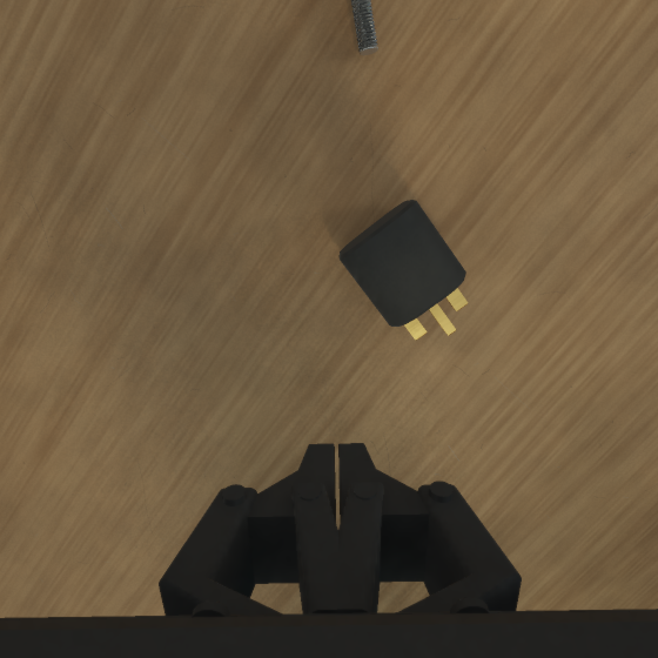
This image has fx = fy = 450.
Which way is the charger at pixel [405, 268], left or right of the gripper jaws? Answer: right
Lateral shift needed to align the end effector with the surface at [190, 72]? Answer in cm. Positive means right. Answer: -6.0
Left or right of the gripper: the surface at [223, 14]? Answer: left
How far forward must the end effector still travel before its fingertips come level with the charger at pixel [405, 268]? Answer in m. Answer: 0.074
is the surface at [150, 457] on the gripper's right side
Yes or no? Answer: No.
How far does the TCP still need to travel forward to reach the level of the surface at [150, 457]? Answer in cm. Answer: 10.2
